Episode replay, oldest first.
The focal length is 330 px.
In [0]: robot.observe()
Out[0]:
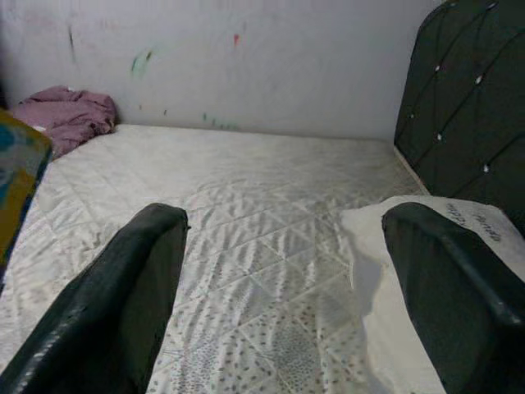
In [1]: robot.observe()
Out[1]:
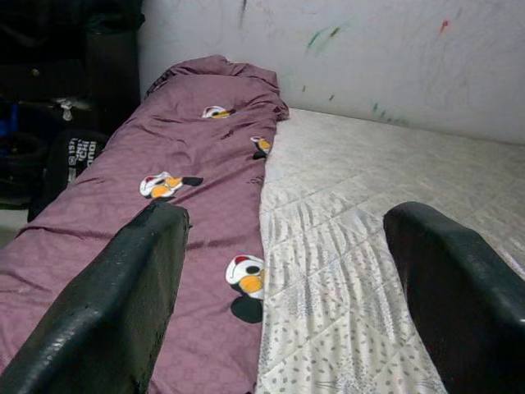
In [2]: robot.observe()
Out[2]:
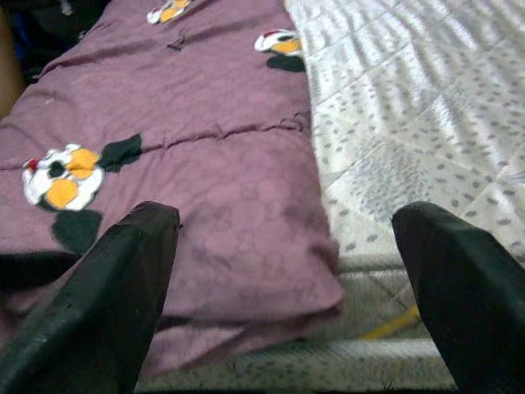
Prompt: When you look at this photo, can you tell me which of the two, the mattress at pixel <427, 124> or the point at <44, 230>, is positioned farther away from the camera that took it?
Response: The mattress at pixel <427, 124>

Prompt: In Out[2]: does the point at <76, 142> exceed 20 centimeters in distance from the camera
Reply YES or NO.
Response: YES

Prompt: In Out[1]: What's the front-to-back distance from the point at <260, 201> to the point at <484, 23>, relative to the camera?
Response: 41.3 centimeters

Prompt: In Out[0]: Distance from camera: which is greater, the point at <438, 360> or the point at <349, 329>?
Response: The point at <349, 329>

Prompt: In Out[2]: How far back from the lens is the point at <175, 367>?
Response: 22.3 centimeters

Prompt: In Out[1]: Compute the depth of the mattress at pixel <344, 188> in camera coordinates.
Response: 88.2 centimeters

